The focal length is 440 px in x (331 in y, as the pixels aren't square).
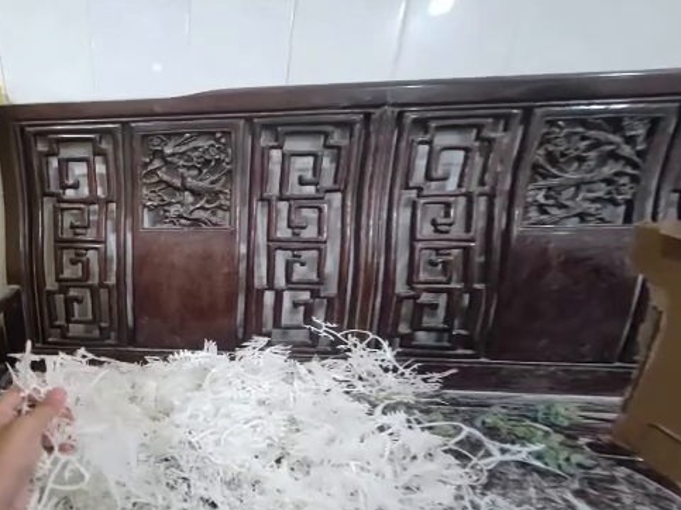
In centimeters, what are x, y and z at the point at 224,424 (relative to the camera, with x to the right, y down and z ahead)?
(-13.0, 28.1, 52.9)

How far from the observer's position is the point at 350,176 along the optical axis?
30.97 inches

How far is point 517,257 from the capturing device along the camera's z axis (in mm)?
874

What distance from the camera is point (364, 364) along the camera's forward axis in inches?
30.28

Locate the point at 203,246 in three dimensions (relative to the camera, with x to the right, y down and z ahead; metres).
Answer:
(-0.211, -0.023, 0.714)

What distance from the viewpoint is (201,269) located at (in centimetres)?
71.4

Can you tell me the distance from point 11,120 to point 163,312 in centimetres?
49.8

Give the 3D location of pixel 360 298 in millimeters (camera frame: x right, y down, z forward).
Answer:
(30, 97, 810)

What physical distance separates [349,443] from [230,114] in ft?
2.064

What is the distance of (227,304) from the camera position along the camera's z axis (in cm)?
74.0

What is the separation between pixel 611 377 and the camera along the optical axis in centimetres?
96.6

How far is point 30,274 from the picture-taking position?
2.138 ft

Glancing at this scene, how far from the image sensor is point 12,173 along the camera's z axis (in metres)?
0.627

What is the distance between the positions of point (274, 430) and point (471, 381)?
17.52 inches

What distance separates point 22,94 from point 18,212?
0.259 meters

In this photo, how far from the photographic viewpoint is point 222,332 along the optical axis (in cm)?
74.3
